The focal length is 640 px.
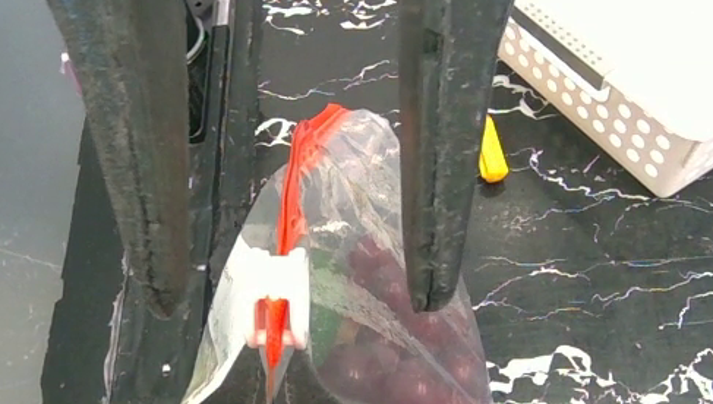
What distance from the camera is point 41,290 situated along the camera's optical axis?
459mm

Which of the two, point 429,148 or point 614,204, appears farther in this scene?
point 614,204

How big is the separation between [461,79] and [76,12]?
0.173ft

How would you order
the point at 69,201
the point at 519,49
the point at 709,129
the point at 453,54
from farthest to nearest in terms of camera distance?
1. the point at 69,201
2. the point at 519,49
3. the point at 709,129
4. the point at 453,54

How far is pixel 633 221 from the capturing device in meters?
0.426

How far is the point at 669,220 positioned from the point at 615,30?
0.157 metres

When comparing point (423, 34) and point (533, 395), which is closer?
point (423, 34)

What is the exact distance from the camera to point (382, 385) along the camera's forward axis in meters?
0.184

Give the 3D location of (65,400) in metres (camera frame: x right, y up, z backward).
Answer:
(-0.203, -0.138, -0.411)

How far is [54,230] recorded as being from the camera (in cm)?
48.6

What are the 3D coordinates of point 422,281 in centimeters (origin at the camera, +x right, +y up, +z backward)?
(1.0, -1.3, -10.0)

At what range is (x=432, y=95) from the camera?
0.091 metres

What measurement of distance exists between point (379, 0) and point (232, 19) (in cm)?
13.2

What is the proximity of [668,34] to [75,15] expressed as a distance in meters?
0.490

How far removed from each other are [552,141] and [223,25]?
0.301 meters

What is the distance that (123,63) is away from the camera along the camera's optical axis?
86 mm

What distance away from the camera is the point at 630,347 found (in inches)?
15.14

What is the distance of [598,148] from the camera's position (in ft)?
1.499

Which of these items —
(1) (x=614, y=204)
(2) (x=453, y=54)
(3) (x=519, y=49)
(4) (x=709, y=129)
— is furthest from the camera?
(3) (x=519, y=49)

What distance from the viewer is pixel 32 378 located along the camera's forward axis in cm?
42.2

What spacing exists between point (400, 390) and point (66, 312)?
0.346 metres

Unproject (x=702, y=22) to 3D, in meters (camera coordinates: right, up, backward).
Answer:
(0.241, 0.125, -0.492)

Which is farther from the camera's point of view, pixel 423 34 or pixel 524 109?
pixel 524 109
